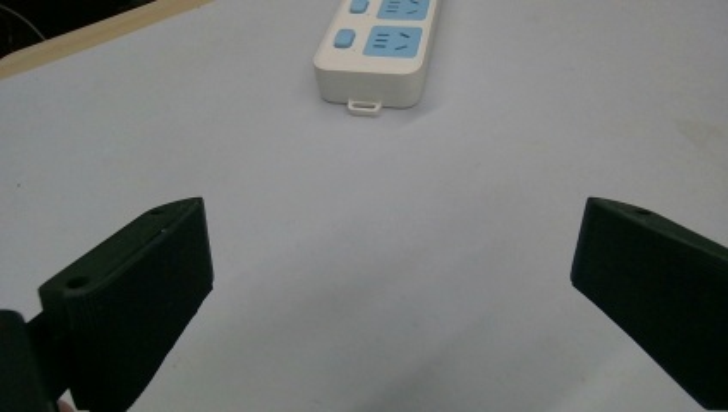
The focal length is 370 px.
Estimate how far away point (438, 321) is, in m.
0.165
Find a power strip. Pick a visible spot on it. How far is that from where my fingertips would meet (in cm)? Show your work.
Where the fingertips would meet: at (397, 227), depth ≈ 11.2 cm
Power strip: at (373, 55), depth ≈ 23.5 cm
Ahead = object depth - fingertip depth = 23.5 - 11.2 = 12.3 cm
Right of the fingertips ≈ -0.4 cm
Down from the fingertips ≈ -10.1 cm
Total distance = √(ahead² + right² + down²) = √(12.3² + (-0.4)² + (-10.1)²) = 15.9 cm
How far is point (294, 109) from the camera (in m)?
0.256
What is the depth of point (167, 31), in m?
0.334
